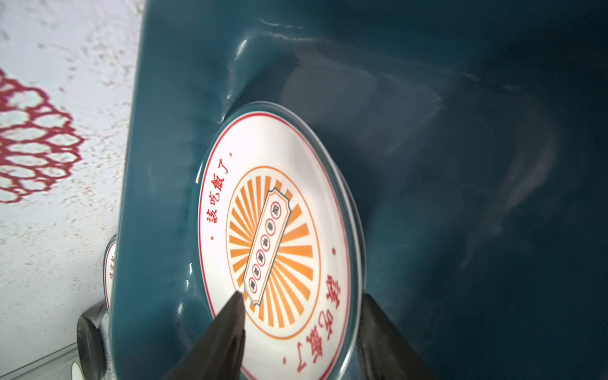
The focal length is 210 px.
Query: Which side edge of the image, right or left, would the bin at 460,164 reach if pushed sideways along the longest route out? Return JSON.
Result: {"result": "left"}
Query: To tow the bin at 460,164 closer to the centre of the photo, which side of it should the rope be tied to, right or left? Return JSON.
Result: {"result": "left"}
